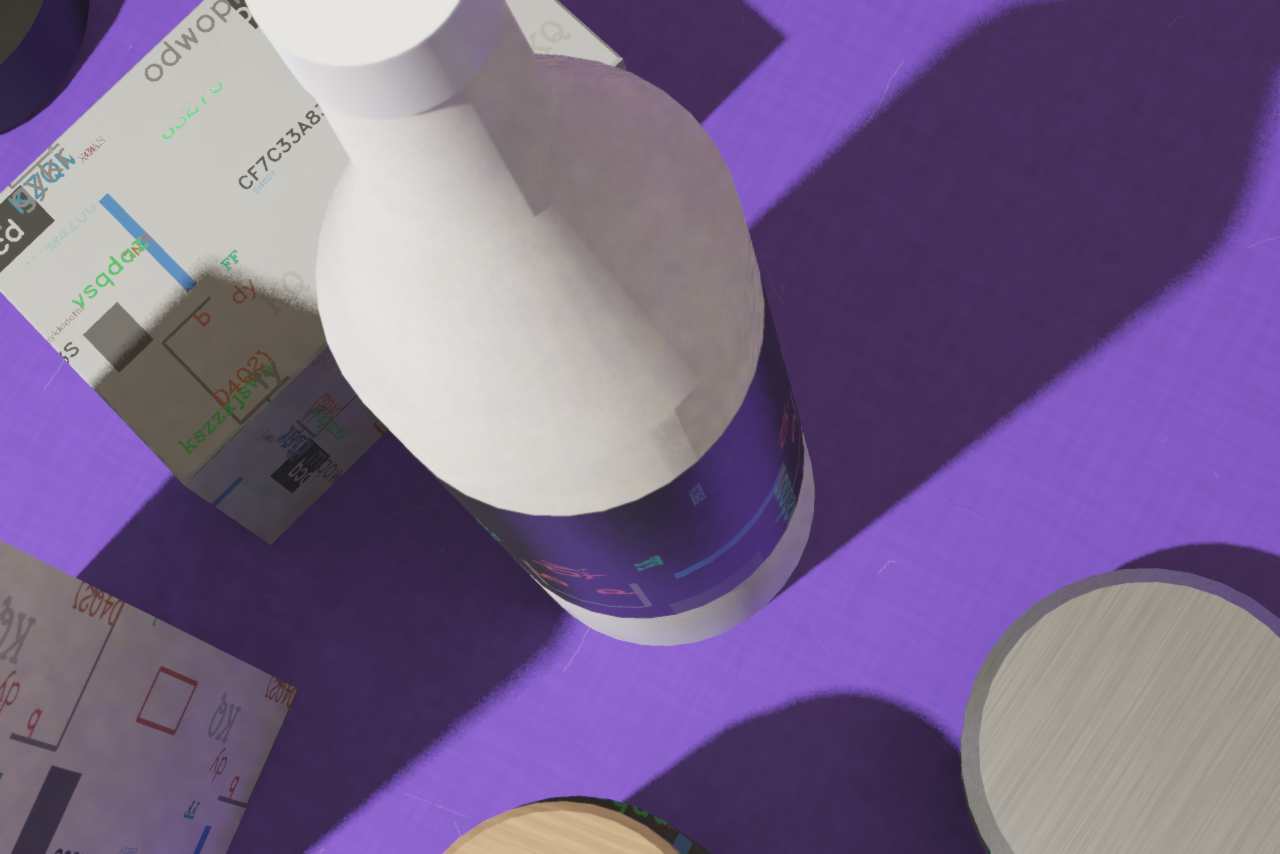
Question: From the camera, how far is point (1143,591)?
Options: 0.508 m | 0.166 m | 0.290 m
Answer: 0.508 m

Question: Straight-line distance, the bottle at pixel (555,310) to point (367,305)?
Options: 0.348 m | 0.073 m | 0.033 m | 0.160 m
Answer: 0.033 m

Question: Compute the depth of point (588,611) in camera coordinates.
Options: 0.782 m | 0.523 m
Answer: 0.523 m

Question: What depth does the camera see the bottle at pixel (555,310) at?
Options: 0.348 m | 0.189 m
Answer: 0.348 m

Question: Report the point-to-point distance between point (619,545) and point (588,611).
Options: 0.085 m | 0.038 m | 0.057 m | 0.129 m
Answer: 0.085 m

